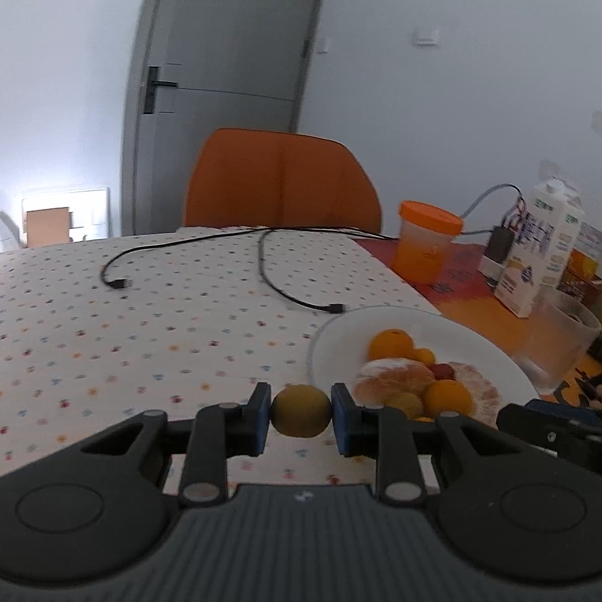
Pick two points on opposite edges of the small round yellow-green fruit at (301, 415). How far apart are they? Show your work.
True size ≈ 2.2 cm
Endpoints: (301, 384), (301, 437)
Size in pixels = 437 - 384 = 53 px
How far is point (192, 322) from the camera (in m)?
0.322
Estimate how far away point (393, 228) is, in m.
1.197
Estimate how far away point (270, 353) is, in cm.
30.7
